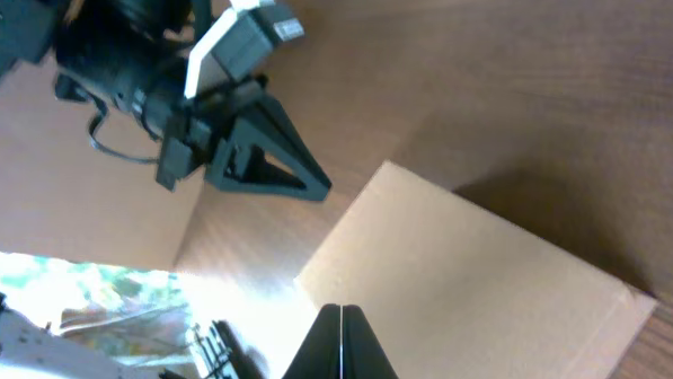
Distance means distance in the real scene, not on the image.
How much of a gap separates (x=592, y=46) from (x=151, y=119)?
0.363 meters

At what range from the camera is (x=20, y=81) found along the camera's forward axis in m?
0.714

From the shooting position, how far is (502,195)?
0.340 m

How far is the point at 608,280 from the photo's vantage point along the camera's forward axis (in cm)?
18.2

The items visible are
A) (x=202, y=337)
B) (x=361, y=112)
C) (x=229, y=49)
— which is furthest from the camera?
(x=202, y=337)

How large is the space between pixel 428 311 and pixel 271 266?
0.398m

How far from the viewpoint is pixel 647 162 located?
262 mm

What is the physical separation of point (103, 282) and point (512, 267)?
2.276 m

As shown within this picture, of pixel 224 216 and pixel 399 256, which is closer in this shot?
pixel 399 256

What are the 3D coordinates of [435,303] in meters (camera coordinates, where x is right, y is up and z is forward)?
(0.068, -0.078, 0.250)

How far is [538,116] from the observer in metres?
0.333

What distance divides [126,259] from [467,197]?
0.874 m

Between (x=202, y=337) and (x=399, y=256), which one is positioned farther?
(x=202, y=337)

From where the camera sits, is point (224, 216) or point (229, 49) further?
point (224, 216)

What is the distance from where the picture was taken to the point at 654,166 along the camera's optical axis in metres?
0.259

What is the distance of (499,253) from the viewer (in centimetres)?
22.6

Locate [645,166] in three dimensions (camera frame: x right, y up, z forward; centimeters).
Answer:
(22.8, 1.7, 26.3)

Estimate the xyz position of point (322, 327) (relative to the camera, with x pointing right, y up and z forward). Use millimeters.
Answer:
(-3, -29, 77)

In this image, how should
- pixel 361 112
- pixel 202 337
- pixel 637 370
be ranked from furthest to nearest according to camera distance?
pixel 202 337, pixel 361 112, pixel 637 370

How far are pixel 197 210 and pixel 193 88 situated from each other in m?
0.767

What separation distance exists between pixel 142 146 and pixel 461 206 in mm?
790

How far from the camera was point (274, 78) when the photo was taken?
0.802 metres

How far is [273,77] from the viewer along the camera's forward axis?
0.810 m
